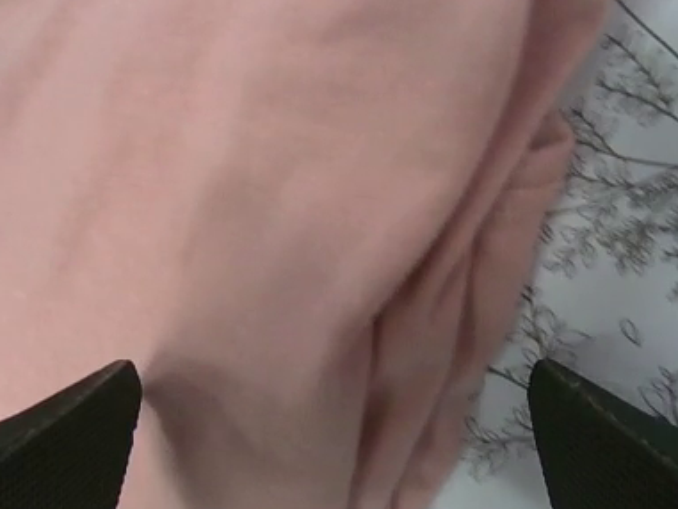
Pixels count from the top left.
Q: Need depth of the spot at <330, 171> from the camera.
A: 0.132 m
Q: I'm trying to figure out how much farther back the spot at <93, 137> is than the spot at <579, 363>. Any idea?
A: 0.026 m
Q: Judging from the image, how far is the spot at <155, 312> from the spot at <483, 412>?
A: 0.079 m
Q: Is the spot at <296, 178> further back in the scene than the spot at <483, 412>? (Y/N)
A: N
